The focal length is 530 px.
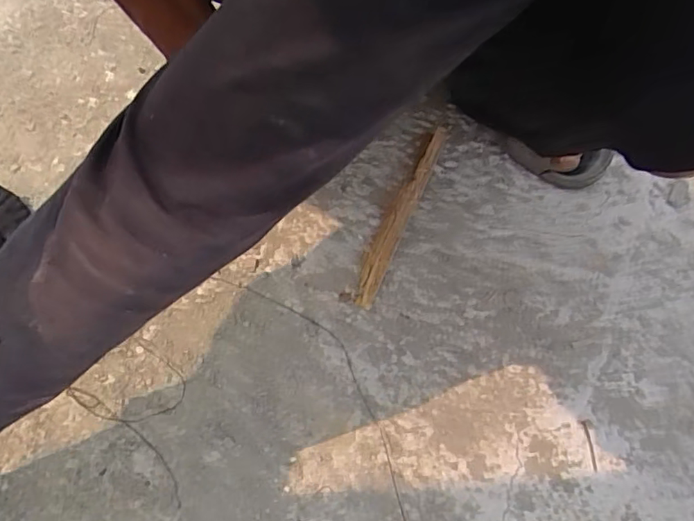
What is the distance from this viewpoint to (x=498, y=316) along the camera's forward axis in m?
0.48

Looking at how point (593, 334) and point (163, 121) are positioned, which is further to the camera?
point (593, 334)

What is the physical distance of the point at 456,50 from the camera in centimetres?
21.4

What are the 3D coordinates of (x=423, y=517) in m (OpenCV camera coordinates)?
(0.055, 0.184, 0.382)

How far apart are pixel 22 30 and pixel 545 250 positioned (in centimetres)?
69.2

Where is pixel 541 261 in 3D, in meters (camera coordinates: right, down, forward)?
(0.190, 0.001, 0.523)

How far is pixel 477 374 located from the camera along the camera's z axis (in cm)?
44.7

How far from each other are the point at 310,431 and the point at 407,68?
0.970 ft

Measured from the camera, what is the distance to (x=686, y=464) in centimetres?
41.5

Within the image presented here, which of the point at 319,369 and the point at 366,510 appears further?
the point at 319,369

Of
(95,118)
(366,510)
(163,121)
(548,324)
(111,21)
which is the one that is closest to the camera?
(163,121)

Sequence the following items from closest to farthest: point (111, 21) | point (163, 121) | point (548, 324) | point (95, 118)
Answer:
1. point (163, 121)
2. point (548, 324)
3. point (95, 118)
4. point (111, 21)

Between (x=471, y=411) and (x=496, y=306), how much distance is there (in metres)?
0.10

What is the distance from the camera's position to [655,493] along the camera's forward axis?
1.305 ft

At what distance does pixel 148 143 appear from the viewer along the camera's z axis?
22.5 cm

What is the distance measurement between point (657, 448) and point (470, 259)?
0.22 meters

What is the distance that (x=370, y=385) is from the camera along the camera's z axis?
17.20 inches

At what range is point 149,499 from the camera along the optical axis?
37.8 centimetres

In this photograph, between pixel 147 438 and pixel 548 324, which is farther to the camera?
pixel 548 324

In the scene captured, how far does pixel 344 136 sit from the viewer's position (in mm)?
227

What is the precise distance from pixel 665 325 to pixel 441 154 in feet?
0.92

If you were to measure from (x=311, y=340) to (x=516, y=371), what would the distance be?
175 millimetres

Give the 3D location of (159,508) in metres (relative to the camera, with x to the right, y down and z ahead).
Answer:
(-0.132, 0.174, 0.375)
